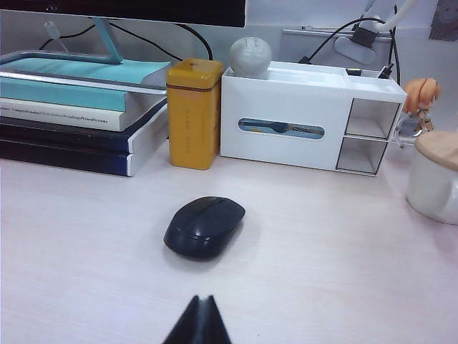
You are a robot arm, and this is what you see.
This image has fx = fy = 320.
What width must the gripper clear to close on the mouse at pixel (205, 226)? (Unit: cm)
6 cm
In terms of depth, which comes first from the camera: the mouse at pixel (205, 226) or the white mug at pixel (436, 178)?
the mouse
